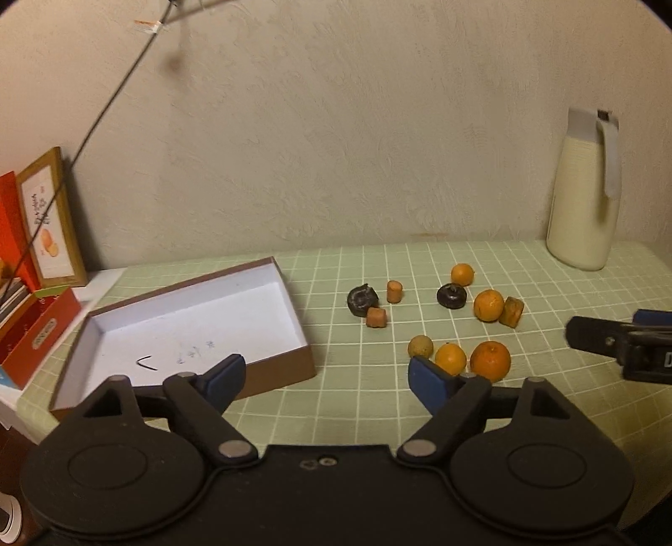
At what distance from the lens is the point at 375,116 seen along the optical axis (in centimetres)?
44.1

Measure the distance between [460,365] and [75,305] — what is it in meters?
0.66

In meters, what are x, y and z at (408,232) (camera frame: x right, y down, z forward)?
(0.138, -0.093, 0.542)

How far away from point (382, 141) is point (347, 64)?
14.0 cm

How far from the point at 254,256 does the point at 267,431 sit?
0.36 meters

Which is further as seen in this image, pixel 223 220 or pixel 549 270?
pixel 223 220

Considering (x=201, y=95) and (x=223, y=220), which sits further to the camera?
(x=223, y=220)

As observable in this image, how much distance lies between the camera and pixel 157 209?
0.55m

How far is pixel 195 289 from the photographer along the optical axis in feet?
1.41

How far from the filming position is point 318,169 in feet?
1.63

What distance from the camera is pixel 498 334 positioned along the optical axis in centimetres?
32.2

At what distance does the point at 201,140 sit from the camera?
0.48 meters

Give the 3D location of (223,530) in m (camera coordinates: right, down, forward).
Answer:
(-0.018, 0.040, 0.037)

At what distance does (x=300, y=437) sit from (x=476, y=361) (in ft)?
0.58

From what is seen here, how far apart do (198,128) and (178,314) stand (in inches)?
12.66

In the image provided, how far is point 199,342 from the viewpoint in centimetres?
36.9

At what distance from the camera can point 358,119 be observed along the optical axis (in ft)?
1.46

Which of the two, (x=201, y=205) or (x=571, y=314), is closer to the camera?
(x=571, y=314)

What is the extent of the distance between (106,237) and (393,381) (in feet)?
2.28

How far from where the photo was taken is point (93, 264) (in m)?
0.64

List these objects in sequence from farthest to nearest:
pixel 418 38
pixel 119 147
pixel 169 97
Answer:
pixel 119 147
pixel 169 97
pixel 418 38

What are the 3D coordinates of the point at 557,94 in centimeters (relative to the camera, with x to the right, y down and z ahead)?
(39.8, -33.3, 36.2)

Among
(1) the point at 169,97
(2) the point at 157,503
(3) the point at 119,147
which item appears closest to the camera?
(2) the point at 157,503
